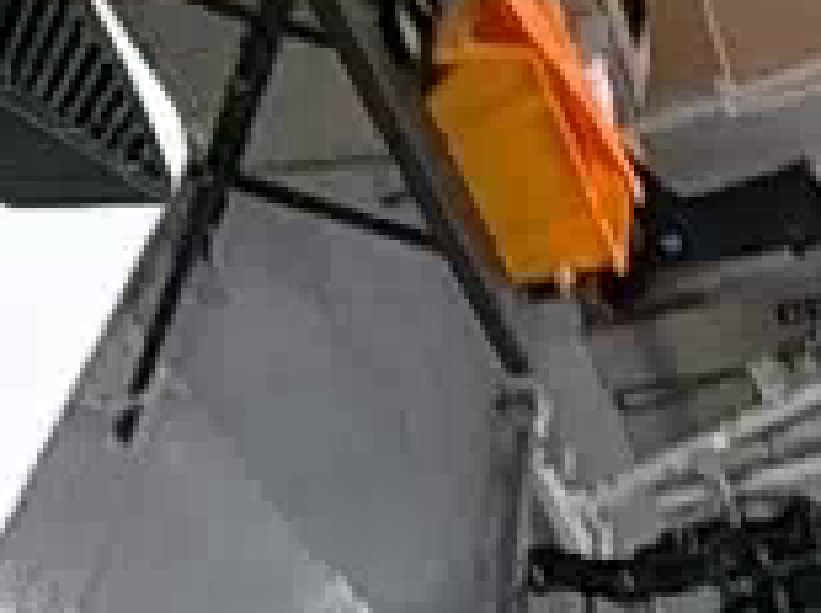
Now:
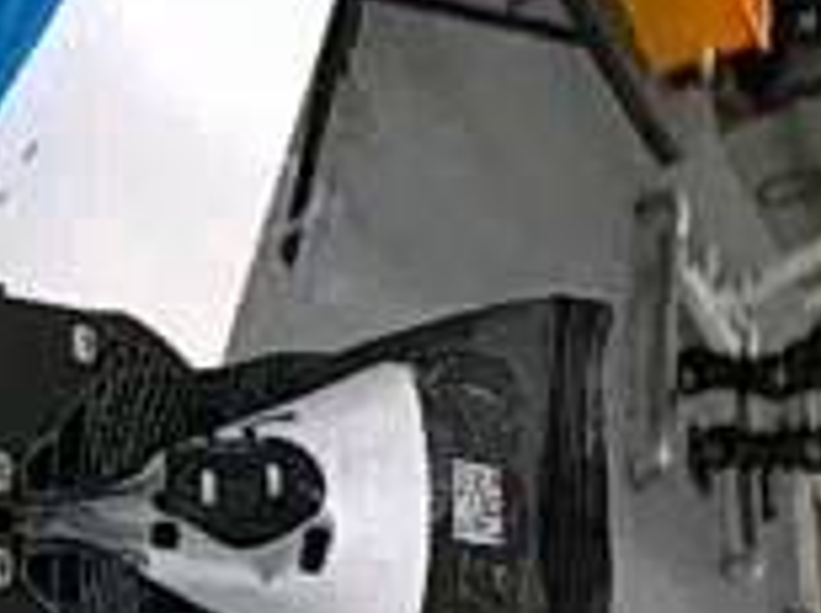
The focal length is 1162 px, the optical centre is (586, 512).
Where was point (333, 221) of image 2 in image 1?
[177, 399]
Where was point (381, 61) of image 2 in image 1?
[240, 249]
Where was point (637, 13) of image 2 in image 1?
[497, 227]
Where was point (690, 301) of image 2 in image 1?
[544, 499]
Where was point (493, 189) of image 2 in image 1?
[350, 378]
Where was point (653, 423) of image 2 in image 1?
out of view
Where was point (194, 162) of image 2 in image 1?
out of view
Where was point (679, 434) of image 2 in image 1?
out of view
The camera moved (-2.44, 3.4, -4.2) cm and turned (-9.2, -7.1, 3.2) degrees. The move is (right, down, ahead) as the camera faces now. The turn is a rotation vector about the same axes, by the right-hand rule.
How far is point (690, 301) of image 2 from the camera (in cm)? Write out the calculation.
Match in image 1: (544, 499)
Lens distortion: small
With the camera's turn undone = (544, 499) rotated by (9.2, 7.1, -3.2) degrees = (683, 308)
Shift in x = 683 - 690 = -7 px, too small to triangulate
Estimated depth ≈ 360.3 cm
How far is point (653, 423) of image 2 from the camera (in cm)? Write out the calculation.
Match in image 1: out of view, so can't triangulate
Estimated depth ≈ 323.9 cm
